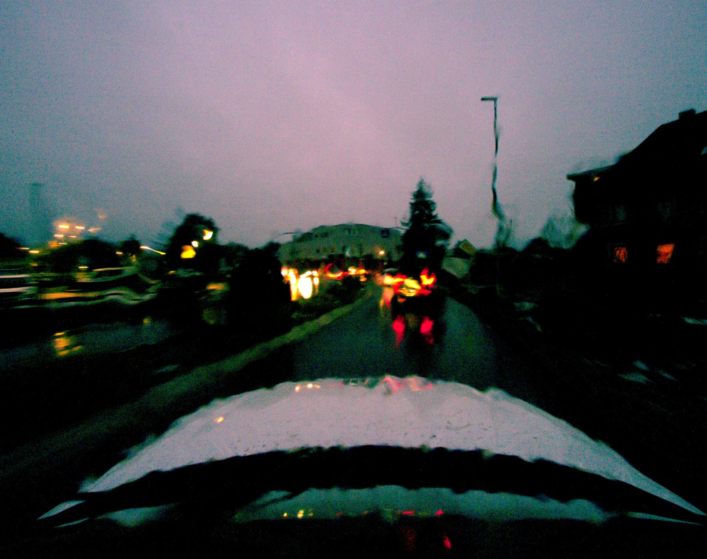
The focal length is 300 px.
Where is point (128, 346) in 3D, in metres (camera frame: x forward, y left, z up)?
(3.84, 2.81, -0.82)

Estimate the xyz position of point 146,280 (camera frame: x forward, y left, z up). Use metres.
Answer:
(13.17, 9.00, -0.03)

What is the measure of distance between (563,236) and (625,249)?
2.97 metres

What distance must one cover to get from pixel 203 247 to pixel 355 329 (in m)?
30.0

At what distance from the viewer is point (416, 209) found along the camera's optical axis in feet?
137

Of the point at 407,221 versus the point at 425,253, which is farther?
the point at 407,221

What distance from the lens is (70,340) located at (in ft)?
12.0

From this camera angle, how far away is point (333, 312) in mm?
9575

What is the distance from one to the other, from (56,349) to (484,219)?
54.7ft

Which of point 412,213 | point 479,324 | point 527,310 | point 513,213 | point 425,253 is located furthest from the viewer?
point 412,213

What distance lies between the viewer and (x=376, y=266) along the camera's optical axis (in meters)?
66.3

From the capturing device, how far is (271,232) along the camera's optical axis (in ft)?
113

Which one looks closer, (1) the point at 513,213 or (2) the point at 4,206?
(2) the point at 4,206

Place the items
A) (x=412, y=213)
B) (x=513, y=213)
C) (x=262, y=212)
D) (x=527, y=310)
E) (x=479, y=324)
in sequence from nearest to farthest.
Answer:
(x=479, y=324) → (x=527, y=310) → (x=513, y=213) → (x=262, y=212) → (x=412, y=213)

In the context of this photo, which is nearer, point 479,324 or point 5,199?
point 5,199

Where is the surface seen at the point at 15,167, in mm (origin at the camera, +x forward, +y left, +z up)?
(2589, 2898, 954)

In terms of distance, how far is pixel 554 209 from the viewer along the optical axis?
12.3 m

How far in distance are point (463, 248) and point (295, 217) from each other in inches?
918

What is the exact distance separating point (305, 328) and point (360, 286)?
1282 cm

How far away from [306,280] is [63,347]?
45.5 meters

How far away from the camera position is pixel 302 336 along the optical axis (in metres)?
6.97

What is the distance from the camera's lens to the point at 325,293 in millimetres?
12383

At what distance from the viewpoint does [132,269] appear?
111 feet
